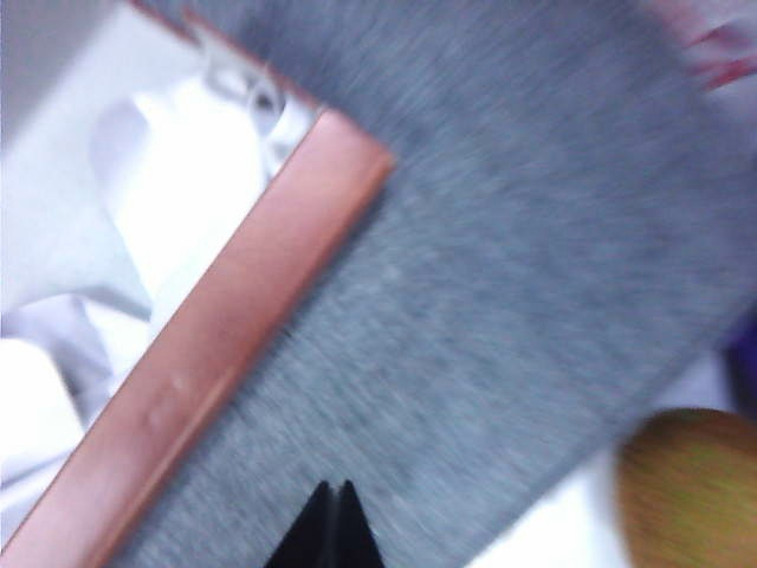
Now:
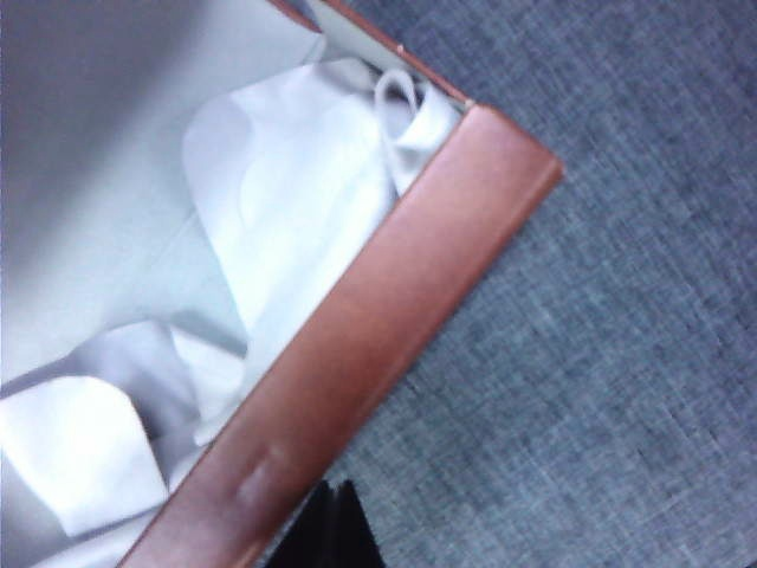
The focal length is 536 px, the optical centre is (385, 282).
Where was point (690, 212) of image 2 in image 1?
[495, 187]
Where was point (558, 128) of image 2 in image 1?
[393, 124]
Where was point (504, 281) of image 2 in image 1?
[358, 244]
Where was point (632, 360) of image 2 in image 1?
[459, 303]
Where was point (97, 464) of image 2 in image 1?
[11, 407]
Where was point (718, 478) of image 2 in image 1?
[532, 391]
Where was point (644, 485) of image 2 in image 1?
[479, 403]
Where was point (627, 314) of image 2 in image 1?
[454, 267]
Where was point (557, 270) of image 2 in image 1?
[399, 235]
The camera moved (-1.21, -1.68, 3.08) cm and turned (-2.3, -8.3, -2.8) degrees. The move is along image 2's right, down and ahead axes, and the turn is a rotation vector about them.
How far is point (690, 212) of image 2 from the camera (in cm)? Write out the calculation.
Match in image 1: (495, 187)
Lens distortion: small
Corrected for the turn = (495, 187) rotated by (2.3, 8.3, 2.8) degrees = (586, 168)
Parallax in x = 586 − 690 = -104 px
Pixels from centre = 586 − 385 = 201 px
Depth = (focal length × move right − pixels from centre × move ahead) / parallax = (536 × (-1.21) − 201 × 3.08) / (-104) = (-648.56 − 619.08) / (-104) = -1267.64 / (-104) = 12.2 cm
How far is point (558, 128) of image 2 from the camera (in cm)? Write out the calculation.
Match in image 1: (393, 124)
Lens distortion: small
Corrected for the turn = (393, 124) rotated by (2.3, 8.3, 2.8) degrees = (480, 100)
Parallax in x = 480 − 558 = -78 px
Pixels from centre = 480 − 385 = 95 px
Depth = (focal length × move right − pixels from centre × move ahead) / parallax = (536 × (-1.21) − 95 × 3.08) / (-78) = (-648.56 − 292.6) / (-78) = -941.16 / (-78) = 12.1 cm
